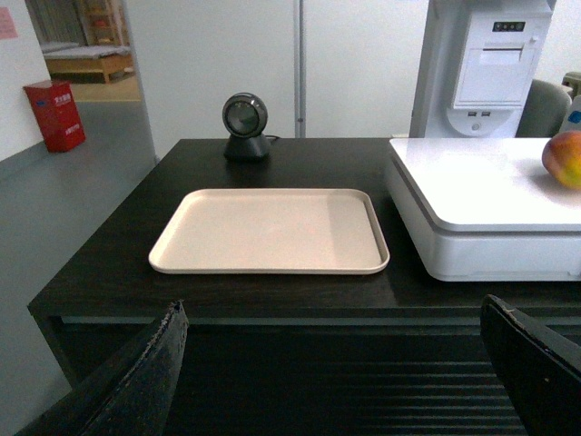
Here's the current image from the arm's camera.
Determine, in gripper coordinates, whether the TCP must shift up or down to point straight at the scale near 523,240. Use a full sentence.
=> To aim directly at the scale near 523,240, the end effector must shift, in its own frame, down.
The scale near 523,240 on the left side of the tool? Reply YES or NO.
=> NO
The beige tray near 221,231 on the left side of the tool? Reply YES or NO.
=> YES
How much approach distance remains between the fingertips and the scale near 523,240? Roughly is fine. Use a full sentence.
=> Projected onto the approach axis, the distance from the fingertips to the scale near 523,240 comes to 24 cm.
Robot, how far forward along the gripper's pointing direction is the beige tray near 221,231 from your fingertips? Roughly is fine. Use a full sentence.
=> Looking down the gripper's axis, the fingertips are behind the beige tray near 221,231 by 38 cm.
